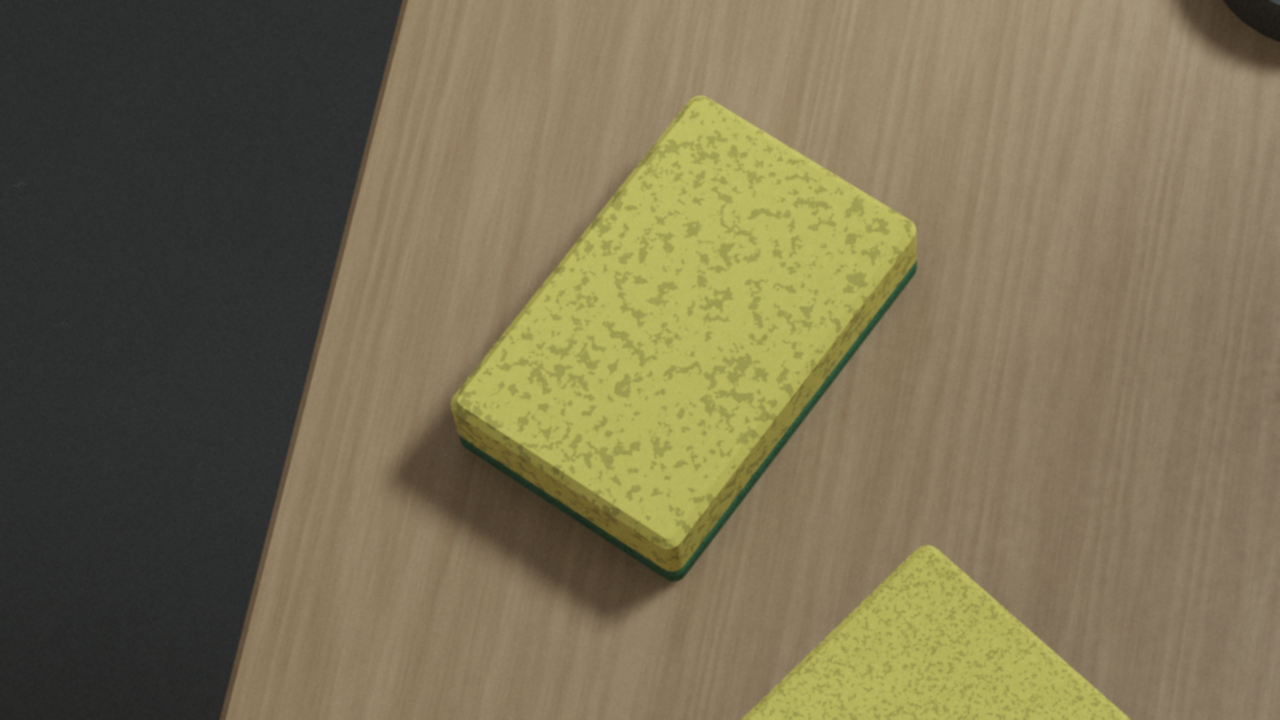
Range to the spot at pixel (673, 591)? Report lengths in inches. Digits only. 40.0
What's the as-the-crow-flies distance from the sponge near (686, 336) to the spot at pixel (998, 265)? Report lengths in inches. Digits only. 3.5
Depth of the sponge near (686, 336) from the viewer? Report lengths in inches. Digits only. 40.0
